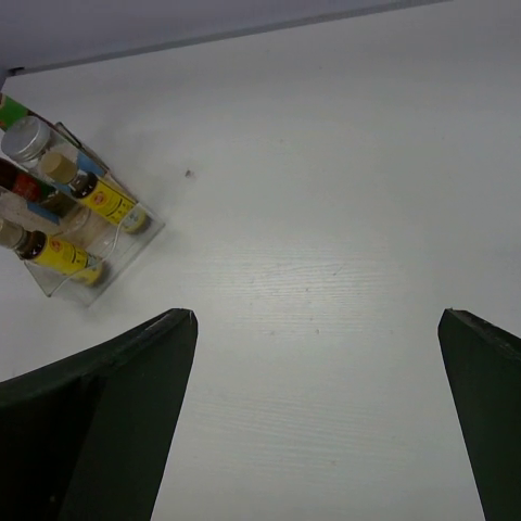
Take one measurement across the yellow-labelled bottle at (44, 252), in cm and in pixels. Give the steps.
Physical size ≈ 3.6 cm
Edges: (39, 265), (51, 235)
Size in pixels = √((51 − 39)² + (265 − 235)²) = 32 px
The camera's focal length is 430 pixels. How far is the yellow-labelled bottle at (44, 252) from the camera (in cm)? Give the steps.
Distance from the camera = focal length × physical size / size in pixels = 430 × 3.6 / 32 = 48.4 cm
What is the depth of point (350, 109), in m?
0.566
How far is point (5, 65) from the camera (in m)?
0.872
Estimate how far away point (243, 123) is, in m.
0.611
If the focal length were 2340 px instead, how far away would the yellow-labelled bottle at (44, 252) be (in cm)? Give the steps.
Distance from the camera = focal length × physical size / size in pixels = 2340 × 3.6 / 32 = 263.2 cm
